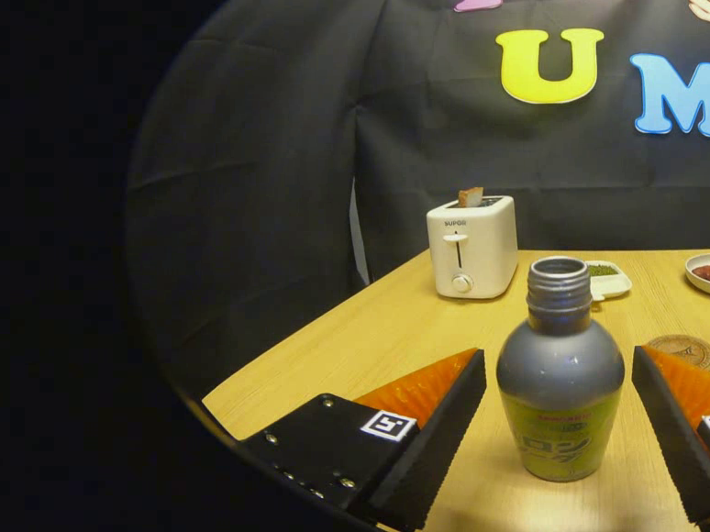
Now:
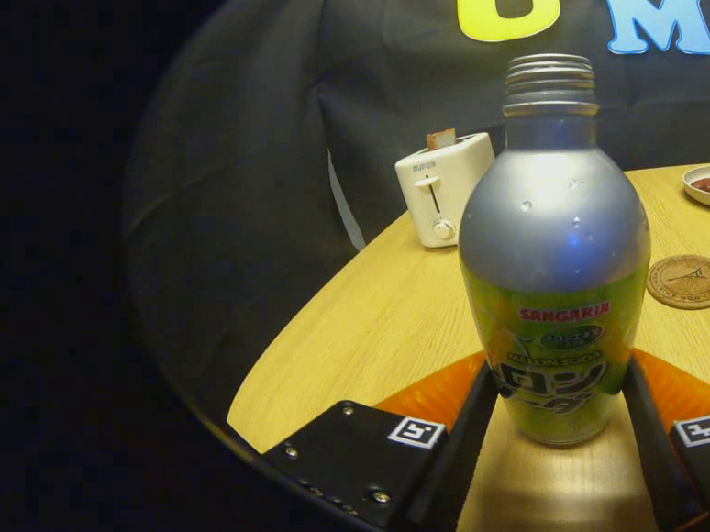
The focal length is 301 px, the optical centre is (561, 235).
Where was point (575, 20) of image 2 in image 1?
[609, 91]
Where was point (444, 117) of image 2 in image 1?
[472, 169]
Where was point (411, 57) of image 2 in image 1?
[453, 103]
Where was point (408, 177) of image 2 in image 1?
[438, 229]
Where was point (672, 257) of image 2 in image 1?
[667, 335]
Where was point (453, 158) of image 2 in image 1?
[482, 221]
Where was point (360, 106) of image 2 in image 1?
[395, 141]
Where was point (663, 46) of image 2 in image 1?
[686, 127]
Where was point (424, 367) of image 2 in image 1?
hidden
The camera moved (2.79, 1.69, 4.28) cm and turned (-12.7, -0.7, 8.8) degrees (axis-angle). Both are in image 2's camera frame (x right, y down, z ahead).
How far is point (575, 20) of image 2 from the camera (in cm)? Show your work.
In image 1: (609, 91)
Lens distortion: too large to triangulate
Depth by eye: about 59.7 cm
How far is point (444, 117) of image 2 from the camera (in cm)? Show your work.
In image 1: (472, 169)
Lens distortion: too large to triangulate
Depth by eye: about 68.1 cm
